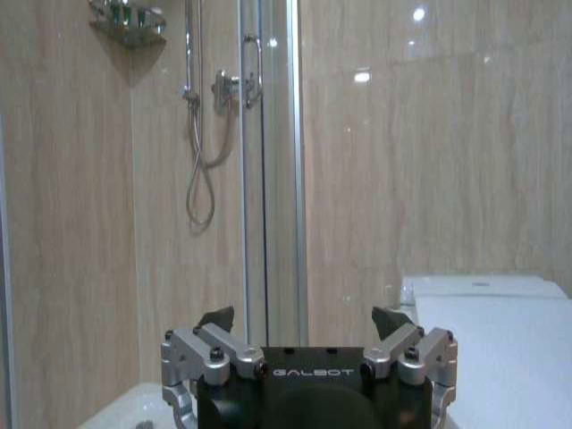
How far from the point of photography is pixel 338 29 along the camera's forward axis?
3.879ft

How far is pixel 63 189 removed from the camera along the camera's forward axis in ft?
3.67

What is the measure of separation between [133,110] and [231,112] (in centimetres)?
53.2

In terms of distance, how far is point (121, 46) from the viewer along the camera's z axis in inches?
54.61

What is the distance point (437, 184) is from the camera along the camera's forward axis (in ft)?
3.63

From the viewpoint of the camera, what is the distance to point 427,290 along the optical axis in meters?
0.88

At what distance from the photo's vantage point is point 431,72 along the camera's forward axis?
110.2cm

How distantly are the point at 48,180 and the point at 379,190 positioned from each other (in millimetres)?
1250

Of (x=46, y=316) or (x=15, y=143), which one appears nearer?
(x=15, y=143)

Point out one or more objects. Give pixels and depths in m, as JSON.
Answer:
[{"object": "corner rack", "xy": [128, 18], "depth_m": 1.292}]

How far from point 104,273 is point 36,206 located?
343 mm

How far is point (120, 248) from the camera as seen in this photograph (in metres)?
1.37

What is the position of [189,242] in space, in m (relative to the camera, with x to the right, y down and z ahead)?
(-0.465, 0.084, 1.369)

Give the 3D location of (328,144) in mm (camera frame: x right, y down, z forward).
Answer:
(168, -231, 1203)

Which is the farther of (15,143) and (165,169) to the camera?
(165,169)

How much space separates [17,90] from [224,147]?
2.345ft

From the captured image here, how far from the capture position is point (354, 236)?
3.884ft
